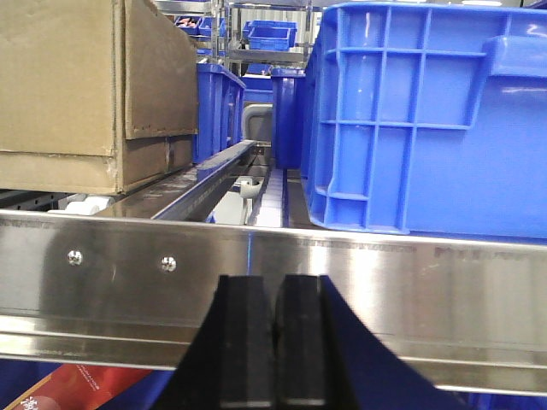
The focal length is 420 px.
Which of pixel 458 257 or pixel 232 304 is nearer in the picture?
pixel 232 304

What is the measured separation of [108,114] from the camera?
0.375 metres

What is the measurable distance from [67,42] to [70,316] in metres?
0.238

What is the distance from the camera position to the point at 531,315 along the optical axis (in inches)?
10.37

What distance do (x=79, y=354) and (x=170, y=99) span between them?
0.340 m

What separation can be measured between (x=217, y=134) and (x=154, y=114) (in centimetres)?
34.1

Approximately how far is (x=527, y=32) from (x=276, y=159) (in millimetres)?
518

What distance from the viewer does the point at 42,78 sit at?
377 millimetres

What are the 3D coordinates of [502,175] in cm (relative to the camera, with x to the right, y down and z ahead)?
(15.8, -1.1, 29.7)

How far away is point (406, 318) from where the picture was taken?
10.18 inches

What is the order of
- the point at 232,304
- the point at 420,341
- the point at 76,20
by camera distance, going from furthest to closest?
the point at 76,20, the point at 420,341, the point at 232,304

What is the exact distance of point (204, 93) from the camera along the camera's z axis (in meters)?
0.693

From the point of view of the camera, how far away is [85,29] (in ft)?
1.214

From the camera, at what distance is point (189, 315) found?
26.5cm

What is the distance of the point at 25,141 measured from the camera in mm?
392

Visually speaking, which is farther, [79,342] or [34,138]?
[34,138]

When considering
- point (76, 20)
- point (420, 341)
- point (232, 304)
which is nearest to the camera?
point (232, 304)

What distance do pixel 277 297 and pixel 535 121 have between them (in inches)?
10.53

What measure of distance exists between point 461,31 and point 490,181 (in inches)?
4.09

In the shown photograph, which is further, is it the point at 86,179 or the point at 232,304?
the point at 86,179

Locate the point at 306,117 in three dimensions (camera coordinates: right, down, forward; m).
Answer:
(0.046, -0.105, 0.595)

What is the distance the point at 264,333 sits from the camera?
0.089 m

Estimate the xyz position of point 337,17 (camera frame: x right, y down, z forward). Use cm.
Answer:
(4.3, -11.9, 29.0)
